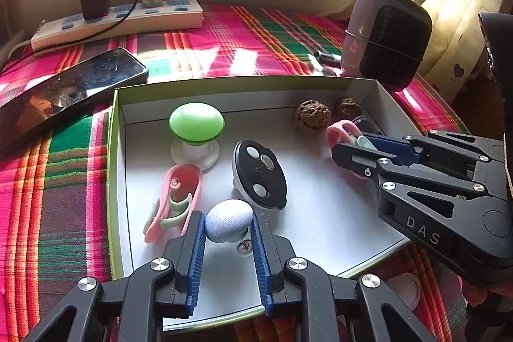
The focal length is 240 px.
Is the phone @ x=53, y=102 closer to the image's right edge than to its left edge? -> No
Which way should the wrist shift in the image, left or right, to go from hovering above the pink clip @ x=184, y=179 to hovering above the phone? -> Left
